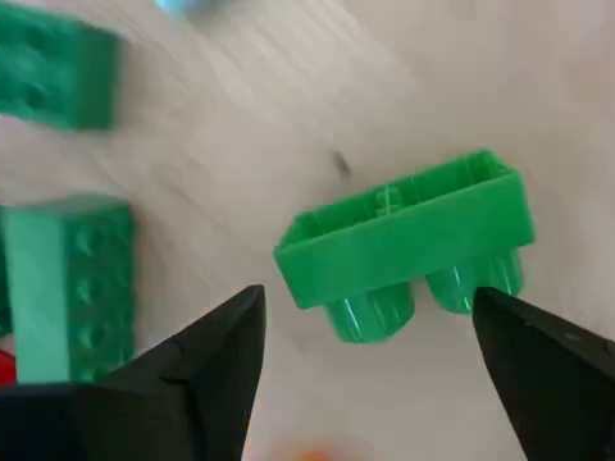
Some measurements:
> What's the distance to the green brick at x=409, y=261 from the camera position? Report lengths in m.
Roughly 0.104 m.
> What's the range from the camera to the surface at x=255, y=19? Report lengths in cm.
Roughly 13.1 cm.
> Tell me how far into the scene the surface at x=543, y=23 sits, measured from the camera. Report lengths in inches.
Roughly 4.5 in.
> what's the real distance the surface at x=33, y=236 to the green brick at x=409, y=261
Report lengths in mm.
Roughly 109 mm.
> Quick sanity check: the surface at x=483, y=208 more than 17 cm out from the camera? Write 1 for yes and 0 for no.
0
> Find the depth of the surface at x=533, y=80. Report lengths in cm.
Roughly 11.9 cm.
